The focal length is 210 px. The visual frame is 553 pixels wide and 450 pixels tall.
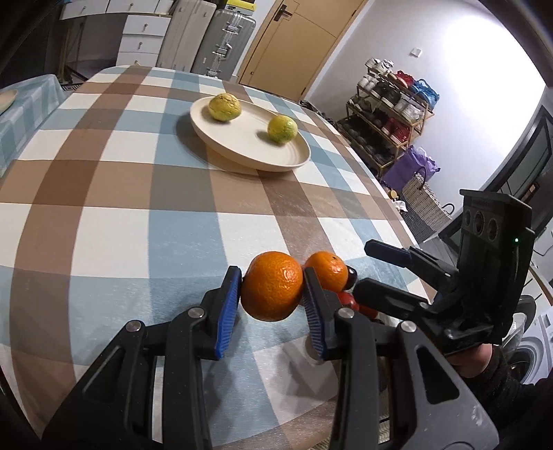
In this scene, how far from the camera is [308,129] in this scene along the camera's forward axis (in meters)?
0.493

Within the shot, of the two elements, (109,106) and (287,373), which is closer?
(287,373)

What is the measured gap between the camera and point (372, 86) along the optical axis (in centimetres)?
139.5

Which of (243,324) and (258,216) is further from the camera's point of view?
(258,216)

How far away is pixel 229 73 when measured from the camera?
1.473 m

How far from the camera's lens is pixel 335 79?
2.123 meters

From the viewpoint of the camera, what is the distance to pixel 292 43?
1792mm

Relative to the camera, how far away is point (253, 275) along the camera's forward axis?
110 millimetres

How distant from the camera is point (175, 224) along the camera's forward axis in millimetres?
172

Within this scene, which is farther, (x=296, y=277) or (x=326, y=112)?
(x=326, y=112)

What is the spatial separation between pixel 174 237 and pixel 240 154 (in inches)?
4.78

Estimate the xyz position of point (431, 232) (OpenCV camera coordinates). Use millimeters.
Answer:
(1000, 95, 1046)

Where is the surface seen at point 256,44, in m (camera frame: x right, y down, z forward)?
(-0.157, -1.826, 1.704)

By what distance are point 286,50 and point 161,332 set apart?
263.7cm

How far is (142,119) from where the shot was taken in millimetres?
239

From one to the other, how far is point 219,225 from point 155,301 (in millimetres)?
92

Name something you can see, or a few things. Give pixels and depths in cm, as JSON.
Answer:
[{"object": "shoe rack", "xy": [390, 114], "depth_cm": 145.9}, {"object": "cream plate", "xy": [241, 145], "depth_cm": 29.5}]
